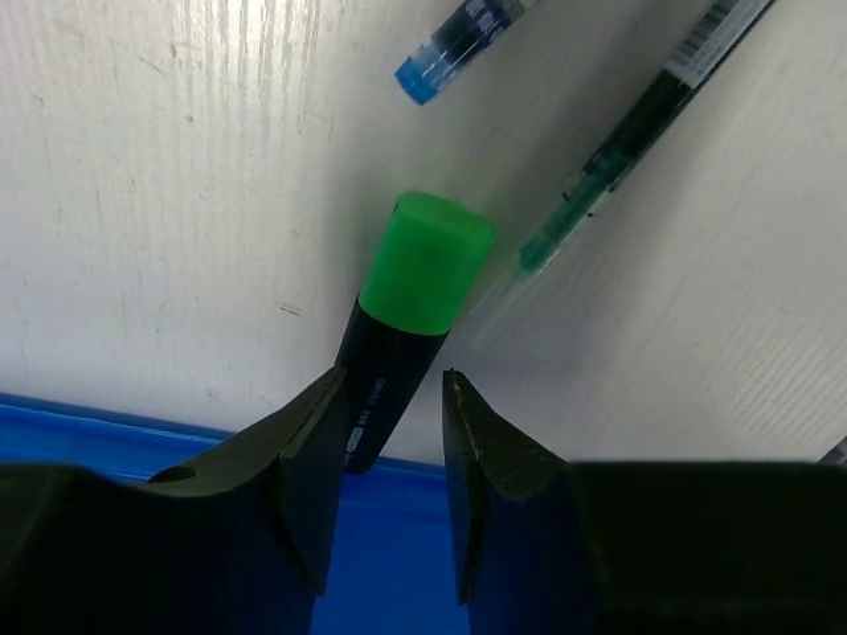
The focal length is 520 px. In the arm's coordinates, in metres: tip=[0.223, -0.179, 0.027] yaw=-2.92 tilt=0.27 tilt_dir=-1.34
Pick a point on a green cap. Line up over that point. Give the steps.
Green cap: pixel (404, 319)
Where the gripper would land: (395, 377)
Offset right in the picture: about 0.003 m
Offset up in the picture: about 0.022 m
Picture right, in the arm's axes = (cos(yaw), sin(yaw)) = (cos(-2.92), sin(-2.92)) = (-0.976, -0.220)
Picture up, in the arm's axes = (-sin(yaw), cos(yaw)) = (0.220, -0.976)
Move = offset right * picture right + offset up * picture up = 0.003 * (-0.976, -0.220) + 0.022 * (0.220, -0.976) = (0.002, -0.022) m
New position = tip + move = (0.223, -0.179) + (0.002, -0.022) = (0.225, -0.201) m
Distance to move = sqrt(0.002^2 + (-0.022)^2) = 0.022 m
Lined up before moving (within 0.02 m)? 0.022 >= 0.02, so no
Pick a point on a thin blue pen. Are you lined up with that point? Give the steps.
Thin blue pen: pixel (463, 40)
Where the gripper would land: (395, 377)
Offset right in the picture: about 0.016 m
Offset up in the picture: about 0.087 m
Picture right, in the arm's axes = (cos(yaw), sin(yaw)) = (cos(-2.92), sin(-2.92)) = (-0.976, -0.220)
Picture up, in the arm's axes = (-sin(yaw), cos(yaw)) = (0.220, -0.976)
Move = offset right * picture right + offset up * picture up = 0.016 * (-0.976, -0.220) + 0.087 * (0.220, -0.976) = (0.004, -0.088) m
New position = tip + move = (0.223, -0.179) + (0.004, -0.088) = (0.227, -0.267) m
Distance to move = sqrt(0.004^2 + (-0.088)^2) = 0.088 m
Lined up (within 0.02 m)? 0.088 >= 0.02, so no
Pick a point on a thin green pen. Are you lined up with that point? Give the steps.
Thin green pen: pixel (622, 147)
Where the gripper would land: (395, 377)
Offset right in the picture: about 0.054 m
Offset up in the picture: about 0.065 m
Picture right, in the arm's axes = (cos(yaw), sin(yaw)) = (cos(-2.92), sin(-2.92)) = (-0.976, -0.220)
Picture up, in the arm's axes = (-sin(yaw), cos(yaw)) = (0.220, -0.976)
Move = offset right * picture right + offset up * picture up = 0.054 * (-0.976, -0.220) + 0.065 * (0.220, -0.976) = (-0.038, -0.075) m
New position = tip + move = (0.223, -0.179) + (-0.038, -0.075) = (0.185, -0.254) m
Distance to move = sqrt((-0.038)^2 + (-0.075)^2) = 0.084 m
Lined up (within 0.02 m)? 0.084 >= 0.02, so no
